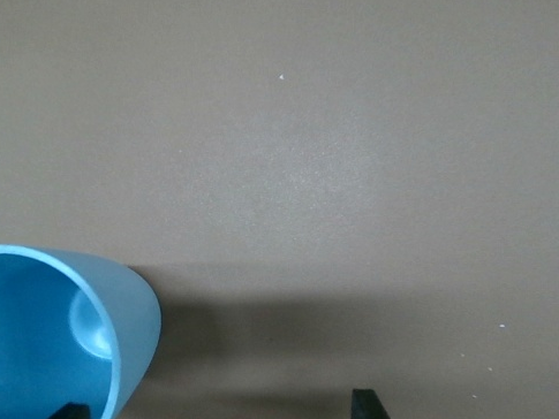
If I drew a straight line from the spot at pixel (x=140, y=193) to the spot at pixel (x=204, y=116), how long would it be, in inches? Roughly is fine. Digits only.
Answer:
2
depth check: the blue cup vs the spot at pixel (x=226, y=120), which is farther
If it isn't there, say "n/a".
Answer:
spot at pixel (x=226, y=120)
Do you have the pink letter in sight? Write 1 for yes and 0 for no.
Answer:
0
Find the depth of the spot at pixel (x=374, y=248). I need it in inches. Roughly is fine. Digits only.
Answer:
9
